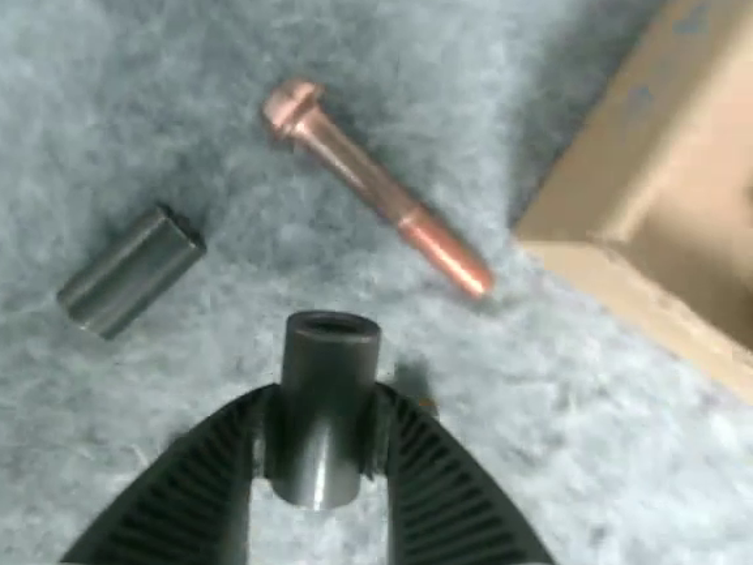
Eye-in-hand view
### Measure the sleeve @ [329, 351] for me, longest side. [metres]
0.04 m

### Find the true width of the sleeve @ [329, 351]. [metres]
0.02 m

### Which has the larger distance to the camera, the bolt @ [368, 187] or the sleeve @ [329, 351]?
the bolt

